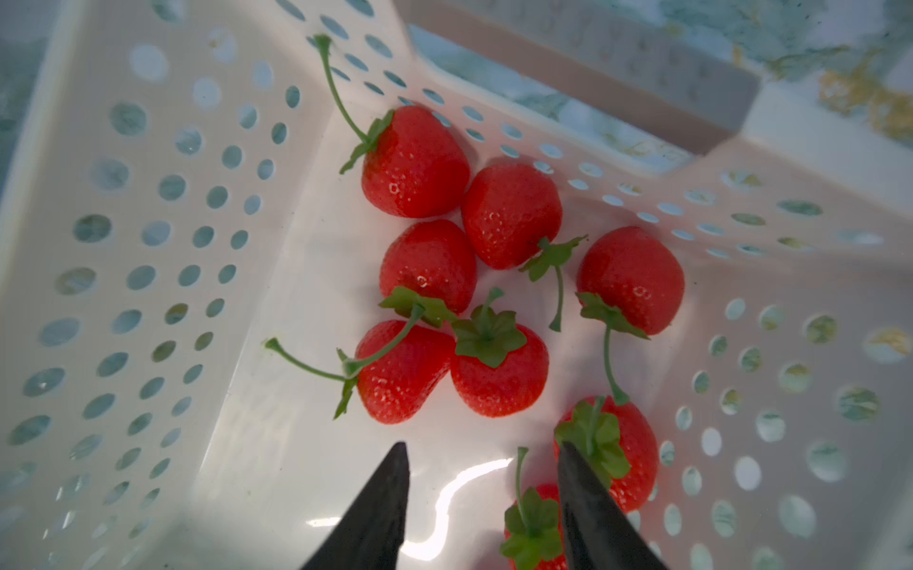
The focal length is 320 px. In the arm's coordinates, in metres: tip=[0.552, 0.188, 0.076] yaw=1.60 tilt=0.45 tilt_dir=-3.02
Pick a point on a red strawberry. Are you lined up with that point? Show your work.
Red strawberry: pixel (499, 365)
Going straight down, the gripper lands at: (478, 421)
Error right in the image ≈ 0.008 m
Error up in the image ≈ 0.021 m
Image right, in the arm's axes = (cos(yaw), sin(yaw)) = (cos(1.60), sin(1.60)) = (-0.029, 1.000)
Image up, in the arm's axes = (-sin(yaw), cos(yaw)) = (-1.000, -0.029)
Move = error right · image right + error up · image up = 0.008 · (-0.029, 1.000) + 0.021 · (-1.000, -0.029) = (-0.021, 0.007) m
Goal = tip + move = (0.552, 0.188) + (-0.021, 0.007) = (0.531, 0.195) m
Distance to move = √((-0.021)² + 0.007²) = 0.022 m
Lined up (within 0.02 m)? 0.022 ≥ 0.02, so no
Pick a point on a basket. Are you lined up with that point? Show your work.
Basket: pixel (191, 238)
Going straight down, the gripper lands at: (478, 421)
Error right in the image ≈ -0.100 m
Error up in the image ≈ 0.063 m
Image right, in the arm's axes = (cos(yaw), sin(yaw)) = (cos(1.60), sin(1.60)) = (-0.029, 1.000)
Image up, in the arm's axes = (-sin(yaw), cos(yaw)) = (-1.000, -0.029)
Move = error right · image right + error up · image up = -0.100 · (-0.029, 1.000) + 0.063 · (-1.000, -0.029) = (-0.060, -0.102) m
Goal = tip + move = (0.552, 0.188) + (-0.060, -0.102) = (0.492, 0.086) m
Distance to move = √((-0.060)² + (-0.102)²) = 0.118 m
Lined up (within 0.02 m)? 0.118 ≥ 0.02, so no
